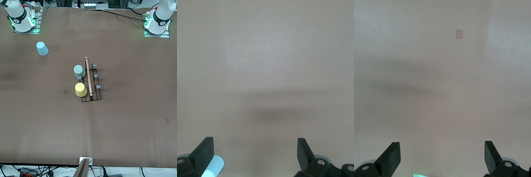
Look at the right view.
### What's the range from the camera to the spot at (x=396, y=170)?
682 mm

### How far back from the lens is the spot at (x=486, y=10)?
466 mm

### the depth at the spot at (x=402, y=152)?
653 mm

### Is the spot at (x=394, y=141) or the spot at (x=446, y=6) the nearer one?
The spot at (x=446, y=6)

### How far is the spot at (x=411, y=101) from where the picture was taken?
581 mm

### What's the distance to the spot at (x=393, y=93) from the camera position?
580 mm

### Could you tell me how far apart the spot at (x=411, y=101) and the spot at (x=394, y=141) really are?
211 mm

